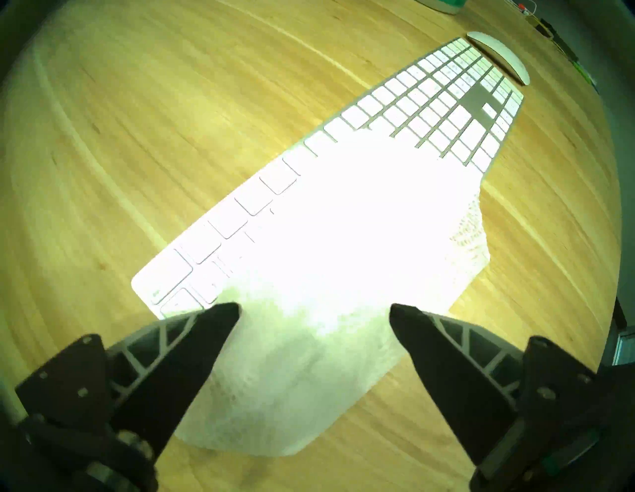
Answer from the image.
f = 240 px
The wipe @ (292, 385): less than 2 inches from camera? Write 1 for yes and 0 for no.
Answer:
0
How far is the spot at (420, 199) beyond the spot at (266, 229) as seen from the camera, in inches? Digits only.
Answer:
1.0
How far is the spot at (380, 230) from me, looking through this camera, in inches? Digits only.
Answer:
5.7
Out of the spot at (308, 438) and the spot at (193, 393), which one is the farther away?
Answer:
spot at (308, 438)
